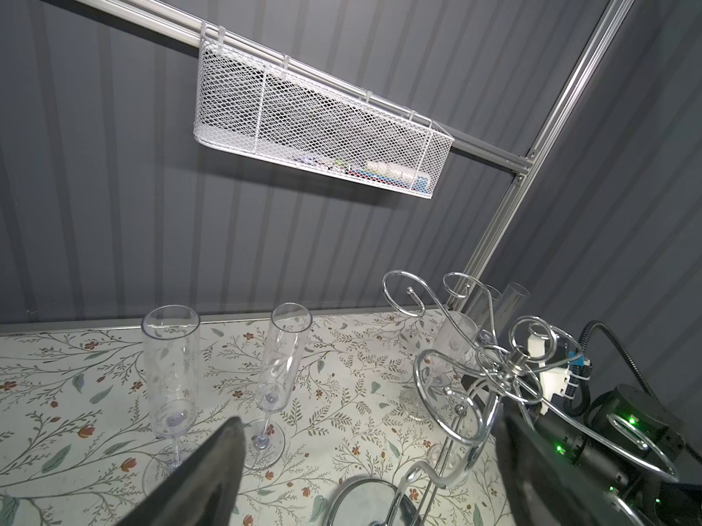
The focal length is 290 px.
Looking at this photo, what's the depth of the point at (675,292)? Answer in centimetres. Depth: 52.1 cm.
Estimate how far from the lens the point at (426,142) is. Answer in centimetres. Close to 51.1 cm.
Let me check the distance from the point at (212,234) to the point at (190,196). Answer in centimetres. It's about 7.5 cm.
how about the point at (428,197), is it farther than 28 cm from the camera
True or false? true
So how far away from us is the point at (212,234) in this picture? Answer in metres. 0.571 m from the camera.
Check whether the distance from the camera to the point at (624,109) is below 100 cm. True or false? true
